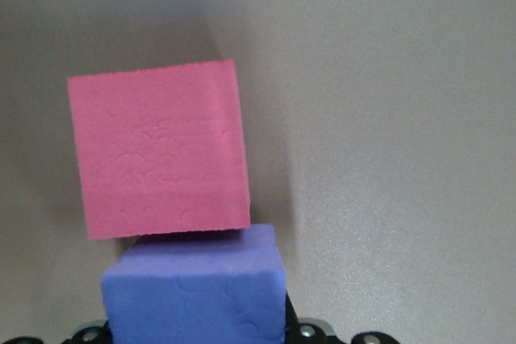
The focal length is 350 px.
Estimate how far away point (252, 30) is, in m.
0.176
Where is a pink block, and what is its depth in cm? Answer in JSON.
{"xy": [159, 133], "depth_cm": 12.0}
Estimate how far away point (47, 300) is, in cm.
19.3
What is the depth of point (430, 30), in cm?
17.0
